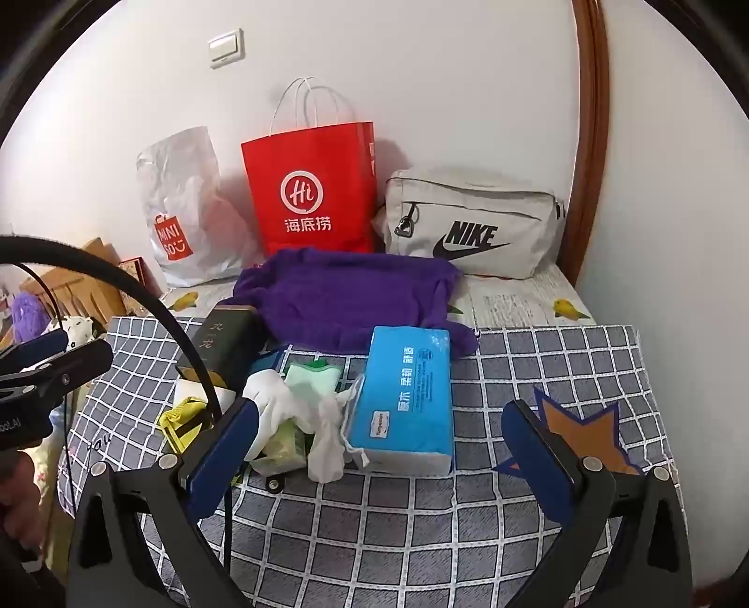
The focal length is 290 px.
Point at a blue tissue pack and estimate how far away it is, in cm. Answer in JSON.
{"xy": [399, 425], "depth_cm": 23.5}
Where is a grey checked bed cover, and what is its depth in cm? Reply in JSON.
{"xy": [461, 539], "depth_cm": 18.5}
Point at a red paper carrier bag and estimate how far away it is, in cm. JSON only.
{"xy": [313, 184], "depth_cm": 46.2}
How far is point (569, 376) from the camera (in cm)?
31.7
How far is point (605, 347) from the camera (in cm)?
32.9
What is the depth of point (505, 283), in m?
0.498
